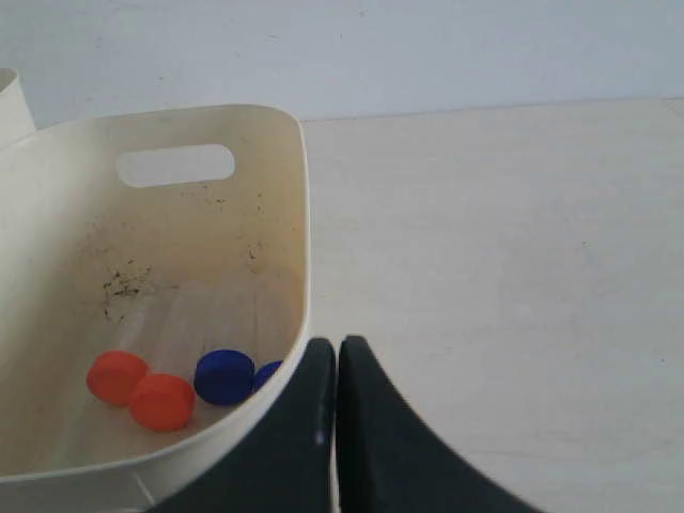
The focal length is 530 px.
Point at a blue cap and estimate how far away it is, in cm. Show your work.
Location: (224, 373)
Edges: (195, 377), (253, 377)
Size in the image = 253 − 195 = 58 px
True size ≈ 3.3 cm
Depth = focal length × true size ÷ size in the image = 530 × 3.3 ÷ 58 = 30.2 cm
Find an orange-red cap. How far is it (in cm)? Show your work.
Location: (114, 373)
Edges: (100, 399), (129, 353)
Size in the image = √((129 − 100)² + (399 − 353)²) = 54 px
True size ≈ 3.2 cm
Depth = focal length × true size ÷ size in the image = 530 × 3.2 ÷ 54 = 31.4 cm
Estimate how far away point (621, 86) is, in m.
0.637
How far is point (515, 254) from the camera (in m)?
0.418
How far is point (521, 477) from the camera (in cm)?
27.2
